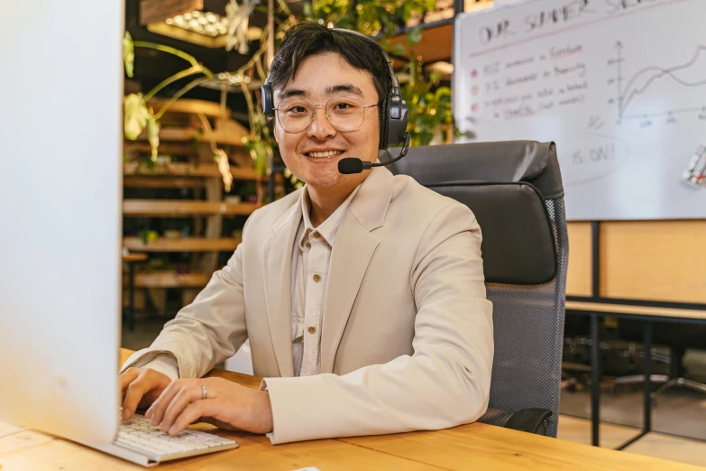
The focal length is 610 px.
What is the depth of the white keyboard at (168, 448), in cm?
70.0
